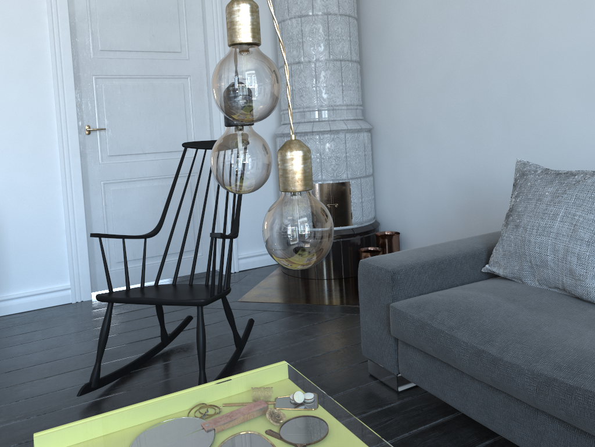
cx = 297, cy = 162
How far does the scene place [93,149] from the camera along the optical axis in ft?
11.4

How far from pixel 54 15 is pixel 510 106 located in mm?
2816

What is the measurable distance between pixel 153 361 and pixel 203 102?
199cm

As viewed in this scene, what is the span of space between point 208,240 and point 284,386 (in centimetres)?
756

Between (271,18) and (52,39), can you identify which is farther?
(271,18)

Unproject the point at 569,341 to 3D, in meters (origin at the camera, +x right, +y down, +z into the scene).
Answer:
(0.76, 0.50, 1.43)

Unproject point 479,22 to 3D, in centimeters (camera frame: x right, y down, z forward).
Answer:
(103, -79, 289)

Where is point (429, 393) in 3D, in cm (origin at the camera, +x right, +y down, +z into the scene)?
(50, 87, 194)

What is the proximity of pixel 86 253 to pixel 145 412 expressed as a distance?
696 centimetres

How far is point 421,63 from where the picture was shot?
3330 millimetres

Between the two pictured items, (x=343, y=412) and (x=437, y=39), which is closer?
(x=437, y=39)

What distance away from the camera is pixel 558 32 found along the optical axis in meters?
2.48

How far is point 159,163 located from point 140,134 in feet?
0.79

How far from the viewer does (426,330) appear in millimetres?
1710

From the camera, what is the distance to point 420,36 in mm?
3316

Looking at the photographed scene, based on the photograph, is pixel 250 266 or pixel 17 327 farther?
pixel 250 266

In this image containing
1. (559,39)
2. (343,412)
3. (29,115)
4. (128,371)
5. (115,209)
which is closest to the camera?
(128,371)

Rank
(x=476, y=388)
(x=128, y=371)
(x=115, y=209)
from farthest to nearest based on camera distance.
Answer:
(x=115, y=209) > (x=128, y=371) > (x=476, y=388)

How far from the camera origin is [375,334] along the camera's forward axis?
2015 millimetres

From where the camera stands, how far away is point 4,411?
1992 millimetres

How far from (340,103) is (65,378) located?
2.31 meters

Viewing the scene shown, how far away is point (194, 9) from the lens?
3778mm

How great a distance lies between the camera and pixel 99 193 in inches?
137
